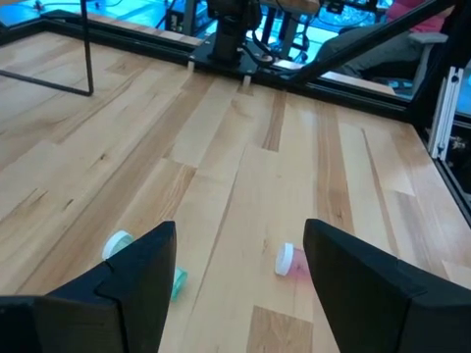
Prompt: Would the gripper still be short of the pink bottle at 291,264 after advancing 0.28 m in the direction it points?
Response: no

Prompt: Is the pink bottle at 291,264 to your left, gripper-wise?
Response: no

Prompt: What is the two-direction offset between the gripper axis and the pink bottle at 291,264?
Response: 0.055 m to the right and 0.098 m down

